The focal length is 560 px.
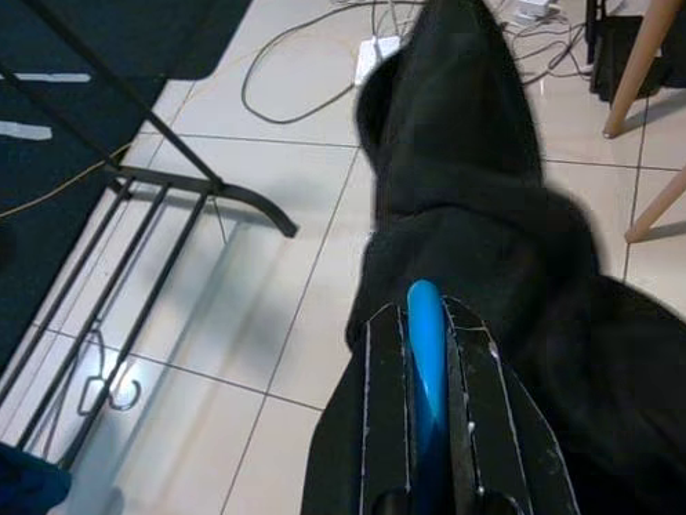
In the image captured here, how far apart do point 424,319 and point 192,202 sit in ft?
3.857

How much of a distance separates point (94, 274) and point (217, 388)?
409 millimetres

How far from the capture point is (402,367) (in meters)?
0.081

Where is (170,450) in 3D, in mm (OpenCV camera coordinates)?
(-296, 333, 984)

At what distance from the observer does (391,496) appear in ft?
0.209

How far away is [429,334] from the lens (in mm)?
86

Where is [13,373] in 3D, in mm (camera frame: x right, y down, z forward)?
(-652, 229, 1143)

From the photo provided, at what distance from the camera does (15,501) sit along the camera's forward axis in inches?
32.27

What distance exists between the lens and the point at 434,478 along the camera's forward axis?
0.240 feet

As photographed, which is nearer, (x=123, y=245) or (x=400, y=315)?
(x=400, y=315)

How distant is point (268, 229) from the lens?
1132 mm

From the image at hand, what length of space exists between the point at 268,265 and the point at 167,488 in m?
0.424

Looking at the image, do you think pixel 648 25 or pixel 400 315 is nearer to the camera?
pixel 400 315

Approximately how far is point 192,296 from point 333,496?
1.088 m

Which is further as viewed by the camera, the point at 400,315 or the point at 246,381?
the point at 246,381

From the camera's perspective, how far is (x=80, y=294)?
1.190 metres

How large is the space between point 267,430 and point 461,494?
0.931 m

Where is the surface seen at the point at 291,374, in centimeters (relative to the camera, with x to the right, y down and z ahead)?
(-8.7, 20.2, 97.7)

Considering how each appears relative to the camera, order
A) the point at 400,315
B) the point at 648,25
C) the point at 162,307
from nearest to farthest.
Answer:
the point at 400,315
the point at 648,25
the point at 162,307

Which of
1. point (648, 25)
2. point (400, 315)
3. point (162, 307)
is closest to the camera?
point (400, 315)

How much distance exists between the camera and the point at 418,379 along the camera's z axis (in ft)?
0.265

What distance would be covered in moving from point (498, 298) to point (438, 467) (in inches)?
2.56

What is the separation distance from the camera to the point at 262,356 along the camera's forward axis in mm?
1007
